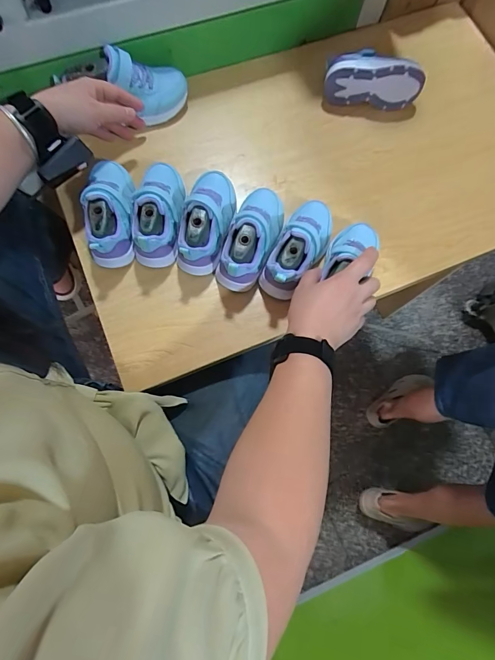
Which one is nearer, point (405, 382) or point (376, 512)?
point (376, 512)

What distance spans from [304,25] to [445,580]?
3.927ft

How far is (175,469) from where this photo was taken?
0.408 metres

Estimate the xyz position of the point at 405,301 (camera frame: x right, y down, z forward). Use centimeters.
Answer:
(50.9, -9.3, 117.6)

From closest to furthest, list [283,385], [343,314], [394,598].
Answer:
1. [283,385]
2. [343,314]
3. [394,598]

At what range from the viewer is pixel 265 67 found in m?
0.633

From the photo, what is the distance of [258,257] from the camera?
0.486 m

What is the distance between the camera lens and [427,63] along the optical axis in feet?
2.137

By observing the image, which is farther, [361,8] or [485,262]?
[485,262]

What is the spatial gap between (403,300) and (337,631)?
91.8 centimetres

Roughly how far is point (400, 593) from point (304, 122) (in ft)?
3.510

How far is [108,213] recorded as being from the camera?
47.5cm

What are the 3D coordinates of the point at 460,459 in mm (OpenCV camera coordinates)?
(715, 436, 1224)

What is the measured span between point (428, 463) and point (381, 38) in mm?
1147

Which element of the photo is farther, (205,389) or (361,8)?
(361,8)

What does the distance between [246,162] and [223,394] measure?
0.367 meters

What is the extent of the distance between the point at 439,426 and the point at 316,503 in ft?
3.783

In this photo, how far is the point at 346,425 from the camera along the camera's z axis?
1231mm

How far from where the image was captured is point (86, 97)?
470 mm

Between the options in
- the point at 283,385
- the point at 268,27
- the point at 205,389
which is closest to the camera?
the point at 283,385

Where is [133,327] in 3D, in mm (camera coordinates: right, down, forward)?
(-154, -4, 496)

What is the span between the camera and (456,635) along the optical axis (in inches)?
27.80

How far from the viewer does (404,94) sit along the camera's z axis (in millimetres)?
598
